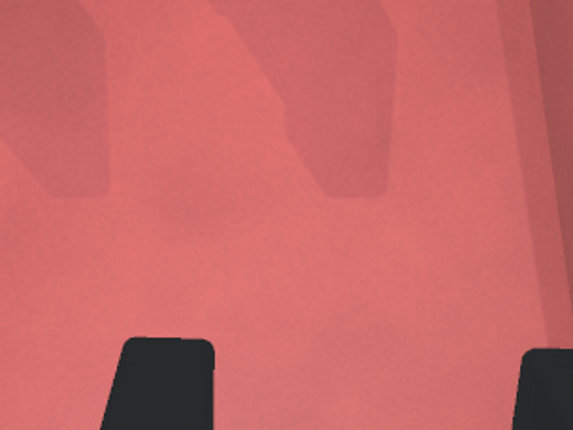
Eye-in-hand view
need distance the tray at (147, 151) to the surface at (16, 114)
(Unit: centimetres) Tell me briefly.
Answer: roughly 2.1 cm
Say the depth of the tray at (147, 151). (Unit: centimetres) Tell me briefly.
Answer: The camera is 12.5 cm from the tray at (147, 151).
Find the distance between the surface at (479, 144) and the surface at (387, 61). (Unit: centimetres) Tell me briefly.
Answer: Roughly 2.0 cm.
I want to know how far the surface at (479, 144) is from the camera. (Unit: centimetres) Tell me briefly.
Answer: About 12.9 cm.
